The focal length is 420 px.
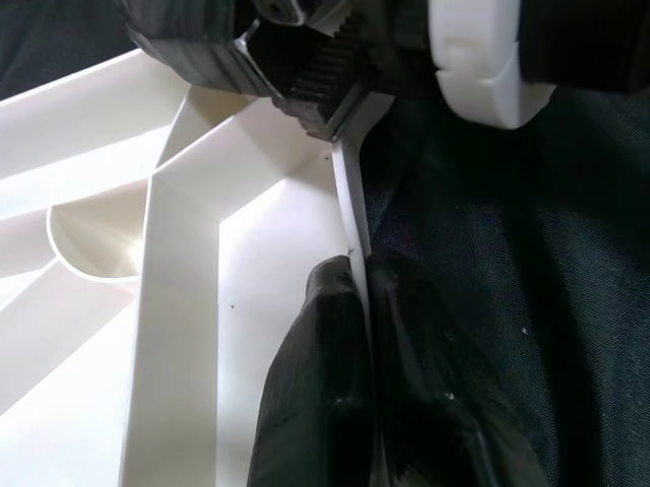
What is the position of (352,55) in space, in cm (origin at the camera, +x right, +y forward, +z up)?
(0.4, 7.6, 3.4)

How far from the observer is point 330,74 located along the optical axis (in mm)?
77

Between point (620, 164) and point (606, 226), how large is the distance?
19 mm

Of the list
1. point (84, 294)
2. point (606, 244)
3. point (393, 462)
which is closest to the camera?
point (393, 462)

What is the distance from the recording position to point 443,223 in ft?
0.375

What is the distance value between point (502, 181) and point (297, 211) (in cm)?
6.3

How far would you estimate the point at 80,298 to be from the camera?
0.136m

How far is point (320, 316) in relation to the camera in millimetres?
67

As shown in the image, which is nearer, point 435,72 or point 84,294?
point 435,72

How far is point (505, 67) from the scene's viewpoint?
0.209 feet

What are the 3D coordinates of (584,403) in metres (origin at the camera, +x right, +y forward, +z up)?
(0.056, 0.091, -0.036)

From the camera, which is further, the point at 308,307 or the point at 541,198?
the point at 541,198

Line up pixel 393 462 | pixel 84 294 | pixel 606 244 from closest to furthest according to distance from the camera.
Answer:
1. pixel 393 462
2. pixel 606 244
3. pixel 84 294

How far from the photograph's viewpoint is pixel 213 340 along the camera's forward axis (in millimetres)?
127

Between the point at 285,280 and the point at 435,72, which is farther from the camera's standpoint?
the point at 285,280

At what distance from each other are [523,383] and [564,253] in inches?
1.32

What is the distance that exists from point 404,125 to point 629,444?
9.7cm

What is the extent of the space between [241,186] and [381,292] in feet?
0.264

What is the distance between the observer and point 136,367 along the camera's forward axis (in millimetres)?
95

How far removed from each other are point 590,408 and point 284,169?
4.24 inches

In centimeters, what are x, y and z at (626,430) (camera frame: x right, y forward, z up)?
(6.2, 8.6, -3.9)

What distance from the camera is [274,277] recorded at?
0.429ft

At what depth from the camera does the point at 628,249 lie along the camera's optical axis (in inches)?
3.93
